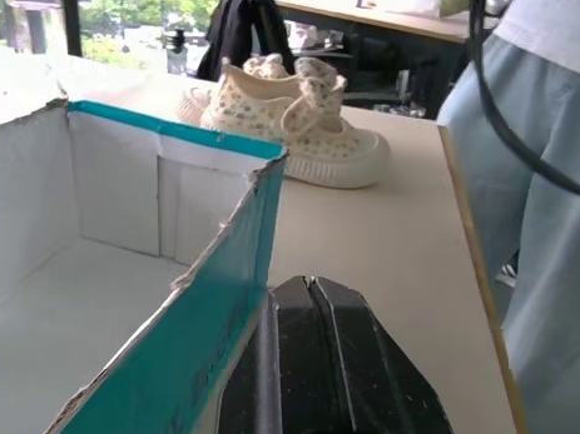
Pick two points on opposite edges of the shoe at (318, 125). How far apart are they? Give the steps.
True span ≈ 16.6 cm
Edges: (222, 71), (386, 164)
Span in the image = √((386 − 222)² + (164 − 71)²) = 189 px
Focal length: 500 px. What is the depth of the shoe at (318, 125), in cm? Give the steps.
Distance from the camera = focal length × true span / span in the image = 500 × 16.6 / 189 = 43.9 cm
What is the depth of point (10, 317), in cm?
24.6
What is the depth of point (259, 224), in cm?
21.8
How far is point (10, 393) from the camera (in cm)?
20.9
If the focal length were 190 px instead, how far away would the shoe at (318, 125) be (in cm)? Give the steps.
Distance from the camera = focal length × true span / span in the image = 190 × 16.6 / 189 = 16.7 cm
